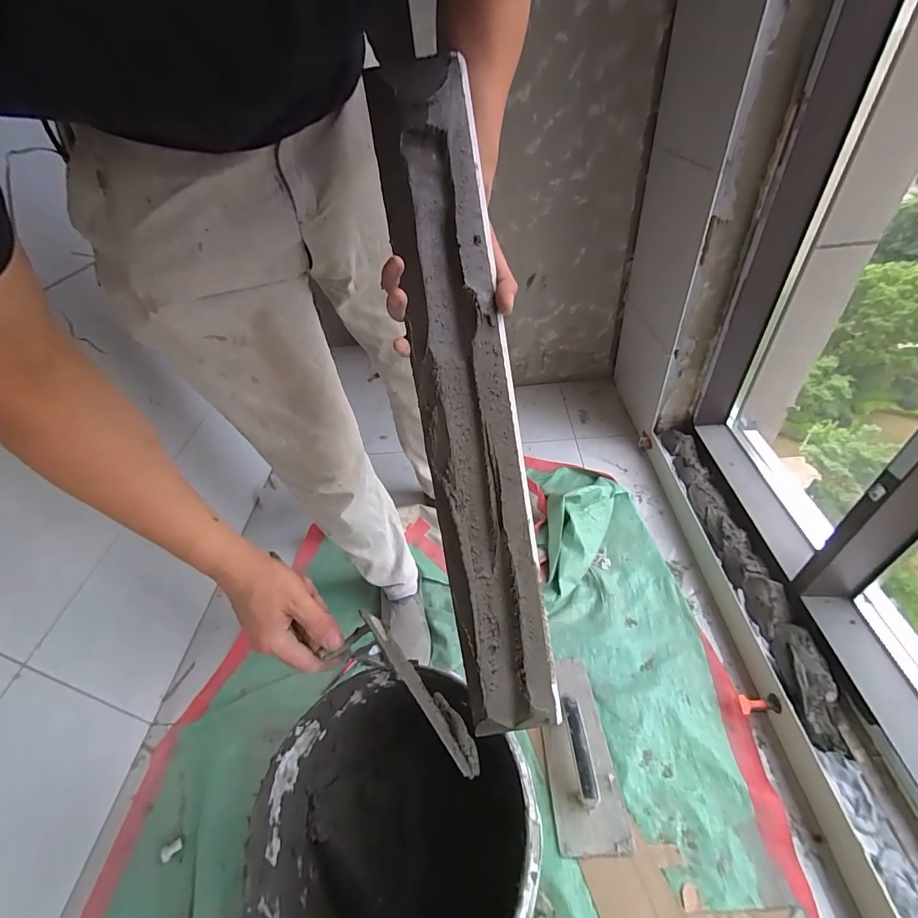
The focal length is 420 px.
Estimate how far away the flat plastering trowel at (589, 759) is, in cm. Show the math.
Endpoints: (564, 660), (596, 857)
Actual size ~ 35.6 cm
Size in pixels = sqrt((596 - 564)**2 + (857 - 660)**2) = 200 px
Depth = focal length * actual size / size in pixels = 420 * 35.6 / 200 = 74.8 cm
